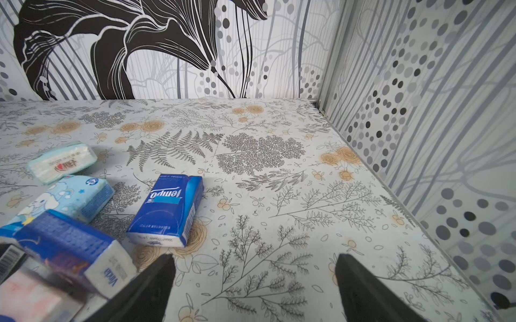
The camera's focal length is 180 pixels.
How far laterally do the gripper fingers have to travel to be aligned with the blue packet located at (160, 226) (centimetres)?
9.1 centimetres to the left
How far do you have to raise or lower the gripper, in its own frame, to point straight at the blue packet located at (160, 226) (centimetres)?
4.0 centimetres down
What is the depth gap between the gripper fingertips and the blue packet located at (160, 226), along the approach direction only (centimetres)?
6.4 centimetres
